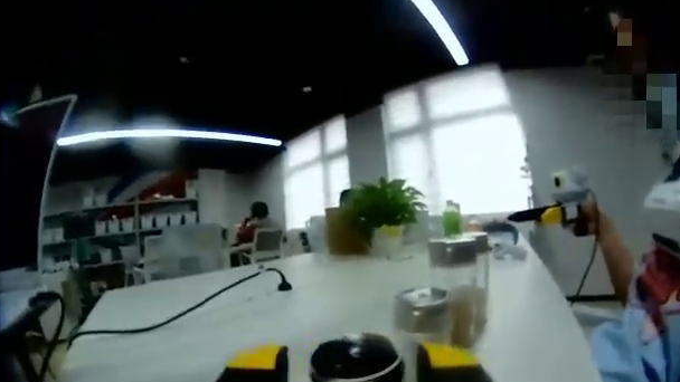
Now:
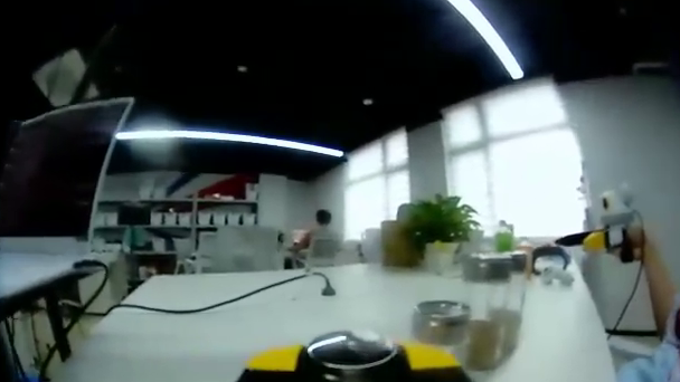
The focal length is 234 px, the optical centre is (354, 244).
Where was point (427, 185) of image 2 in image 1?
[367, 170]
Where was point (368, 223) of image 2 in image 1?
[310, 212]
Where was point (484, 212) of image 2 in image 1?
[428, 193]
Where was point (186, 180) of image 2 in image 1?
[126, 183]
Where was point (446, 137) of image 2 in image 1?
[387, 122]
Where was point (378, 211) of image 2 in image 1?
[318, 199]
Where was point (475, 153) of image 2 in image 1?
[417, 136]
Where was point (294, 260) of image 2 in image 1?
[240, 256]
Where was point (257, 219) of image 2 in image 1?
[199, 217]
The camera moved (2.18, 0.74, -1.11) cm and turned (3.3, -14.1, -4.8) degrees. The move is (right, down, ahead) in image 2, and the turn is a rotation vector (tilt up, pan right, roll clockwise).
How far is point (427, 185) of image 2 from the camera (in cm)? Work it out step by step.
In image 1: (367, 170)
Lens distortion: small
Corrected for the turn = (367, 170) rotated by (-3.3, 14.1, 4.8) degrees = (432, 185)
Parallax in x = 432 - 427 = 5 px, too small to triangulate
Estimated depth: about 298.4 cm
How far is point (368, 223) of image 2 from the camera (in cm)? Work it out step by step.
In image 1: (310, 212)
Lens distortion: small
Corrected for the turn = (310, 212) rotated by (-3.3, 14.1, 4.8) degrees = (370, 225)
Parallax in x = 370 - 368 = 2 px, too small to triangulate
Estimated depth: about 405.5 cm
